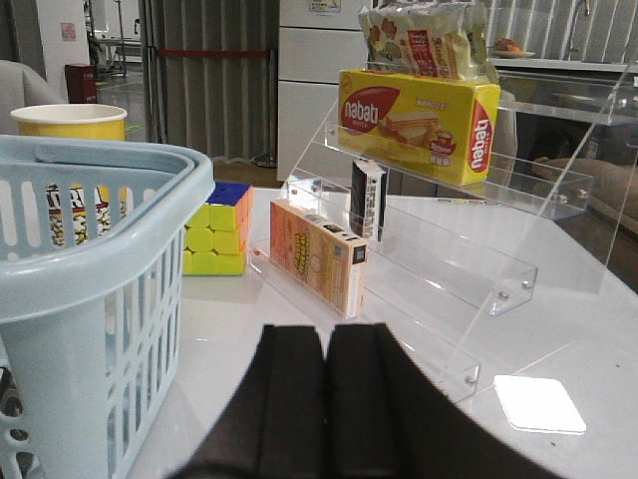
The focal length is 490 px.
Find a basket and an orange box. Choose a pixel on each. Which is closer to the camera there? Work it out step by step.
Basket: pixel (90, 308), depth ≈ 21.0 cm
Orange box: pixel (426, 125), depth ≈ 47.7 cm
Depths: 21.0 < 47.7
Closer to the camera: basket
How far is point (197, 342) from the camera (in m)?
0.46
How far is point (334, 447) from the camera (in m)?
0.08
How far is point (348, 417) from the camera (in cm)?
8.2
